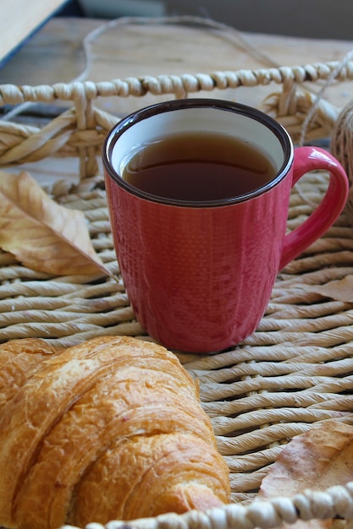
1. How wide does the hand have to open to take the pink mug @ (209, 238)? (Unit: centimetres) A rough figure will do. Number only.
9
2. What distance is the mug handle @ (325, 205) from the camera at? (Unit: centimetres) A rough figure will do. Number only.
50
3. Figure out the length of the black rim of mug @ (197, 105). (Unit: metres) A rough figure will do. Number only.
0.09
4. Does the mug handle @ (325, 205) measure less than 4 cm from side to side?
yes
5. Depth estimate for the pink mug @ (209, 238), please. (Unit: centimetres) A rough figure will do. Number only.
45
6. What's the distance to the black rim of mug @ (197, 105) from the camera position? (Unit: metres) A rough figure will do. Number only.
0.49
